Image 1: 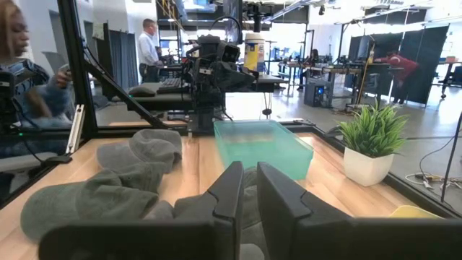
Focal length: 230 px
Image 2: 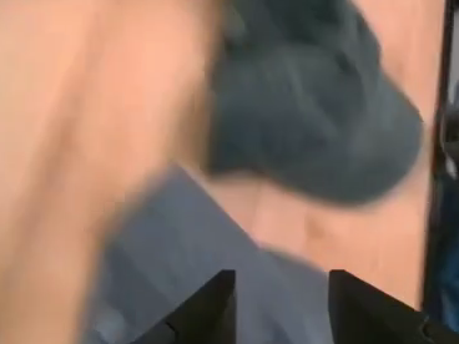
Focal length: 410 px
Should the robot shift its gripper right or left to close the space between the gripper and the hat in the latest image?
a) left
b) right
b
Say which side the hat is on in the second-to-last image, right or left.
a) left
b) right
a
